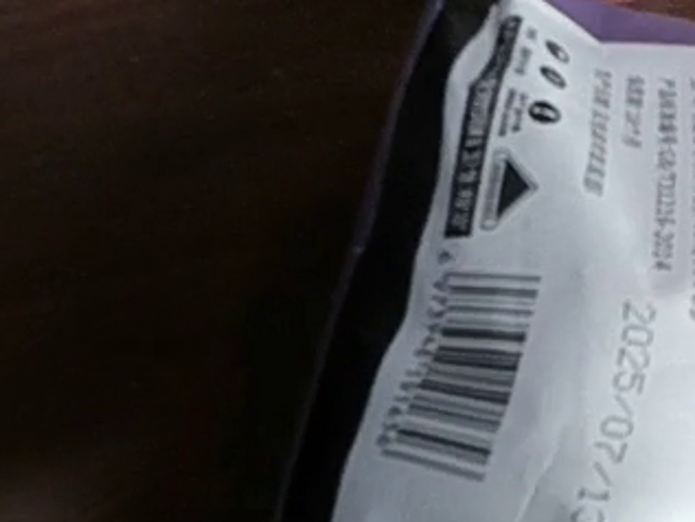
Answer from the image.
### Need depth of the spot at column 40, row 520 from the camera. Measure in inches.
Somewhere near 5.9 inches.

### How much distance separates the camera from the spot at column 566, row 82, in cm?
Close to 12.3 centimetres.

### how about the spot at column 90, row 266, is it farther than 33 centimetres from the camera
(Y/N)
N

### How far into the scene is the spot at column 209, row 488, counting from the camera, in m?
0.169 metres, roughly.

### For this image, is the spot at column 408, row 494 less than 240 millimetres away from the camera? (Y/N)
Y

